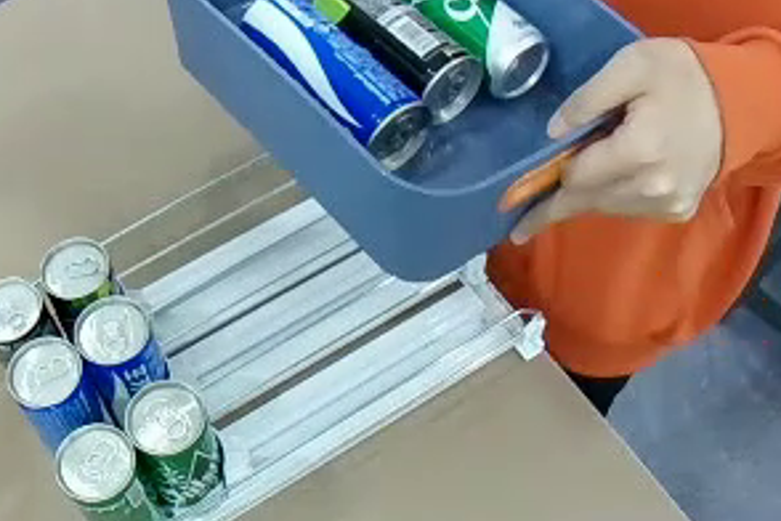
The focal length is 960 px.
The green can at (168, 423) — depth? 59.6cm
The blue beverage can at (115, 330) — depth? 62.5cm
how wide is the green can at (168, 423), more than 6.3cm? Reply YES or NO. NO
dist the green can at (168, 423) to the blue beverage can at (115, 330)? 7.8cm
